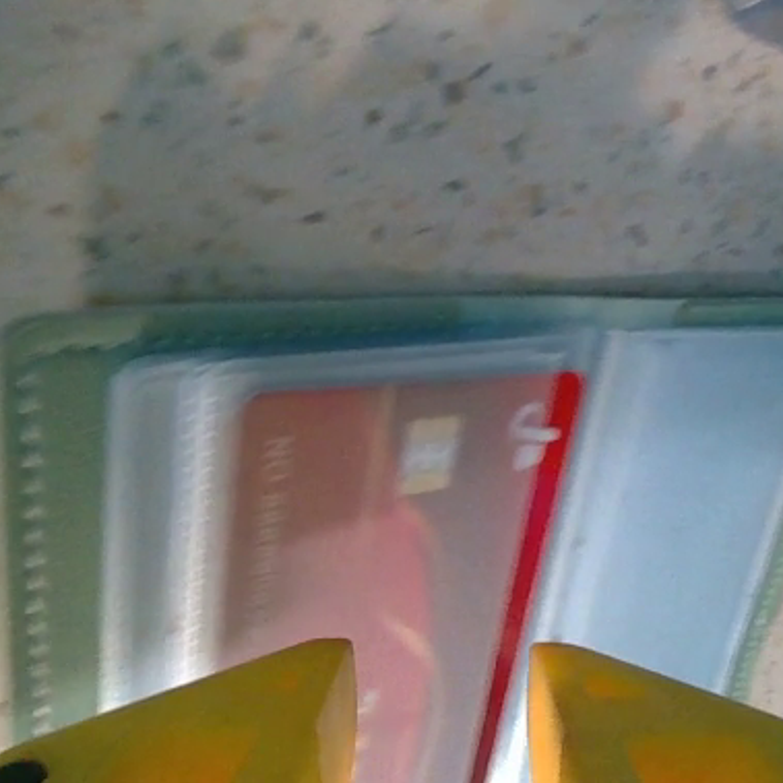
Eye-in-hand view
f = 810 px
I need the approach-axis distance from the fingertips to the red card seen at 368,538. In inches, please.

Around 0.7 in.

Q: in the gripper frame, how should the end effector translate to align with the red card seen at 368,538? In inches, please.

Left 0.4 in; up 0.3 in.

